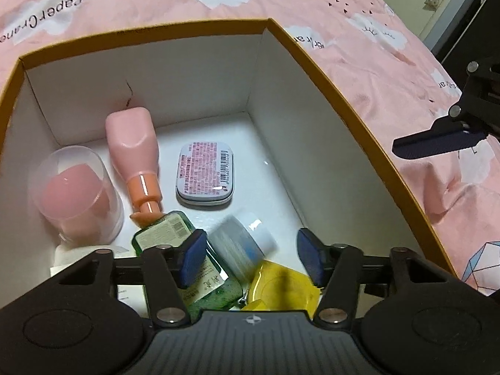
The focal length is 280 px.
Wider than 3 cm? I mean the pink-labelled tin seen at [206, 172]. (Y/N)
Y
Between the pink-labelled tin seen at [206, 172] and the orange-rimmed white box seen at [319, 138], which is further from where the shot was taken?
pink-labelled tin
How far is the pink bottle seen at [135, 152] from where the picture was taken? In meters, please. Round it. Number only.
0.20
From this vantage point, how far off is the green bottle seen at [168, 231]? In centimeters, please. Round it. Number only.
18
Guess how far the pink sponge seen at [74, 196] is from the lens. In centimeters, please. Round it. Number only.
15
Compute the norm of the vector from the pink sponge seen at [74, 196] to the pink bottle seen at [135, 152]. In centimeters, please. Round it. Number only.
6
